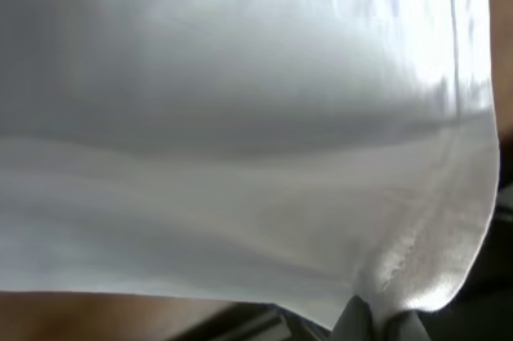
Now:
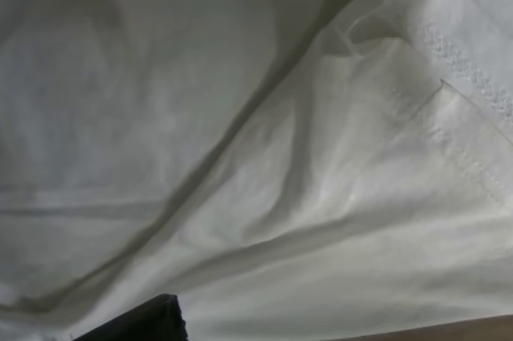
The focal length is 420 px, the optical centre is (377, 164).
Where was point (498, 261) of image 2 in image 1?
out of view
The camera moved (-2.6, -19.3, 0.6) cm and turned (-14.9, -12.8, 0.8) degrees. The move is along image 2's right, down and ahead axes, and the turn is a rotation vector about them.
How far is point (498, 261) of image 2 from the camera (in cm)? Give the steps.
In image 1: out of view, so can't triangulate
Depth by eye ≈ 18.7 cm
